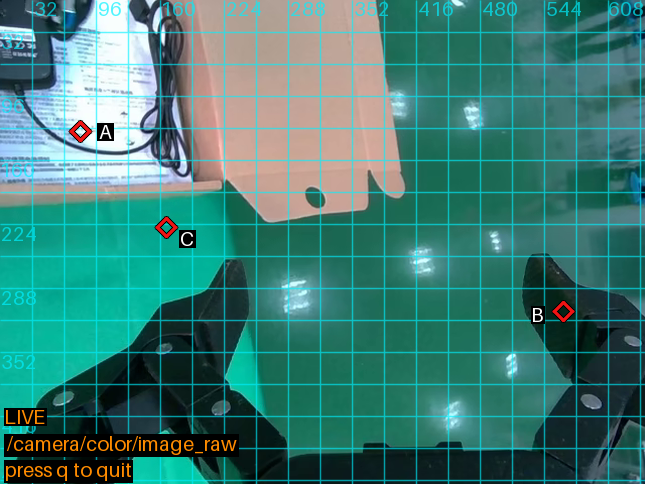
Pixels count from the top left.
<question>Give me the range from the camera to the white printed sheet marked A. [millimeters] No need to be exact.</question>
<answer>360</answer>
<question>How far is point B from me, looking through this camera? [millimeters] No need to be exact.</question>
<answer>117</answer>
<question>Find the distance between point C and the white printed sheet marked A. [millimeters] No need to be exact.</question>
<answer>99</answer>
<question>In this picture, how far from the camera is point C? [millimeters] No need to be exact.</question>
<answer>399</answer>
